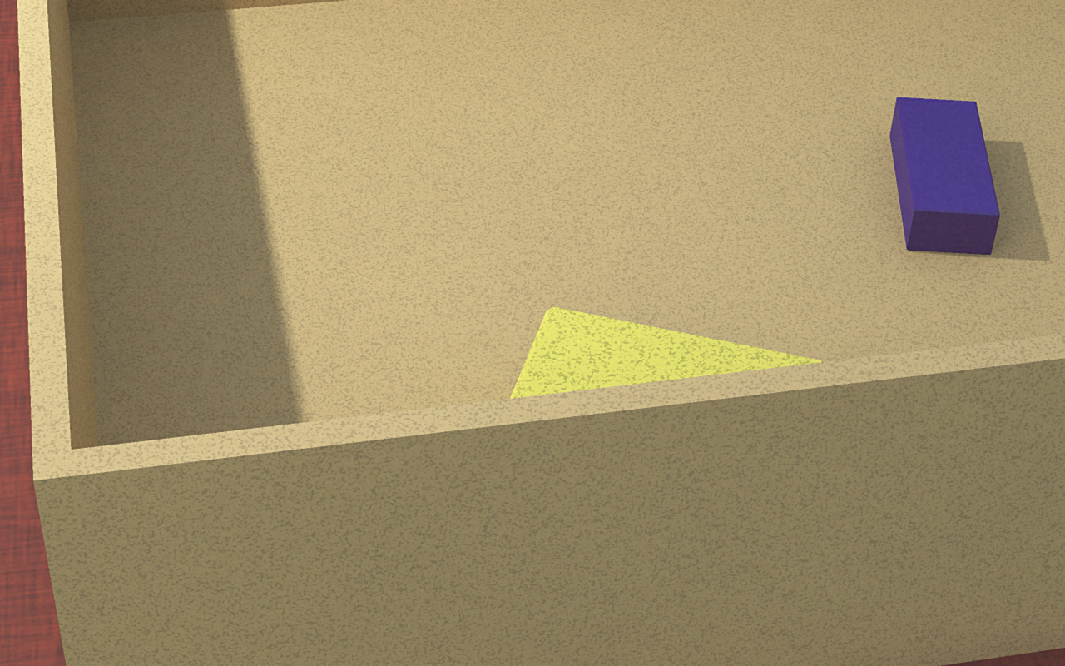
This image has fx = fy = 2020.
depth check: point column 35, row 307 vs point column 1062, row 161, which is farther
Return JSON.
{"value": "point column 1062, row 161"}
depth check: point column 386, row 627 vs the block at column 943, row 176, which is farther
Return JSON.
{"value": "block at column 943, row 176"}
depth check: point column 329, row 568 vs point column 22, row 67, which is farther
Return JSON.
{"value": "point column 22, row 67"}
